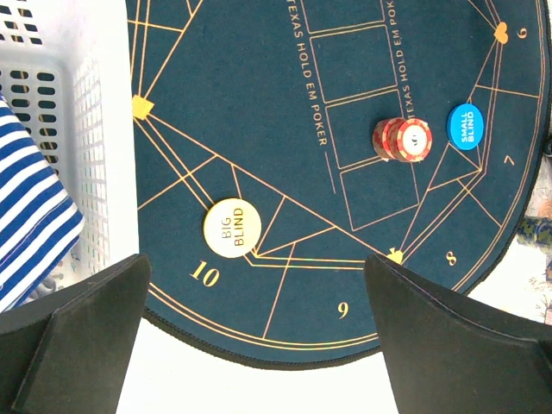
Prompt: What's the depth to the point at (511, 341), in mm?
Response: 64 mm from the camera.

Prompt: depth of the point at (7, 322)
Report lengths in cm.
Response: The depth is 7.6 cm.

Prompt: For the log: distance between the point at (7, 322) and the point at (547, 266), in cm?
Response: ~60.6 cm

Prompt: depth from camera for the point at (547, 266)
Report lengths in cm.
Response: Close to 50.7 cm.

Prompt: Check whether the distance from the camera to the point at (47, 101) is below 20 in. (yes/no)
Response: Yes

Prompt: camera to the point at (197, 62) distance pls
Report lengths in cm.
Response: Looks like 29.8 cm.

